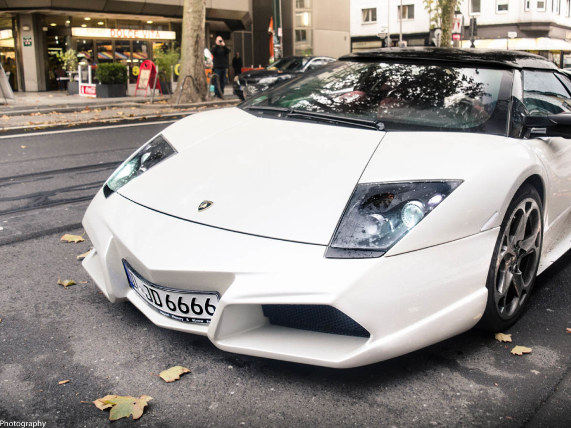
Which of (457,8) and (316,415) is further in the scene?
(457,8)

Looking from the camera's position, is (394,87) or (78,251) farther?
(78,251)

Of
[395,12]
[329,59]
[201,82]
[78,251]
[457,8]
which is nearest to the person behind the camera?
[78,251]

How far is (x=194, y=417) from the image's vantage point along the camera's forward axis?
7.08 feet

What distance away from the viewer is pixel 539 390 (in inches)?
91.9

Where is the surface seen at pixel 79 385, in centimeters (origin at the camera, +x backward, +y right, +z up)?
(-235, -76, -64)

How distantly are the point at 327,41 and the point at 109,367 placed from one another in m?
36.6

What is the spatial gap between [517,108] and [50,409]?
2.41 m

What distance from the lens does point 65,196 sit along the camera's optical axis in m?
5.58

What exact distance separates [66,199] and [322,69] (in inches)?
108

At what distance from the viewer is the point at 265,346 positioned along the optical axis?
2.24 meters

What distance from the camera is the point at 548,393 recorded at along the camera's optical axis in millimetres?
2314

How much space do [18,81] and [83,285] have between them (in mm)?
24409

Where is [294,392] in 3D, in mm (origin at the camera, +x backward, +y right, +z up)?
(-2314, 33, -662)

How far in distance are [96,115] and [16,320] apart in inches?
459

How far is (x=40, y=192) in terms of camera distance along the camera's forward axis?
5721 mm

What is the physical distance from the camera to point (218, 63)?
1844 cm

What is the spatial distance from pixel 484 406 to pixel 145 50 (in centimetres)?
2687

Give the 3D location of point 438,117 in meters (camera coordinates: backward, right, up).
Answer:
(-2.96, 0.74, 0.47)

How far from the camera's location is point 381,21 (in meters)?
54.8

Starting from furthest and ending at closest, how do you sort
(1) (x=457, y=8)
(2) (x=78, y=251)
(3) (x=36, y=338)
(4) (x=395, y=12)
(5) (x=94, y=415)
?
1. (4) (x=395, y=12)
2. (1) (x=457, y=8)
3. (2) (x=78, y=251)
4. (3) (x=36, y=338)
5. (5) (x=94, y=415)

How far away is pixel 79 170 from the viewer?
6817mm

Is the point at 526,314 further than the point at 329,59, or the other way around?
the point at 329,59
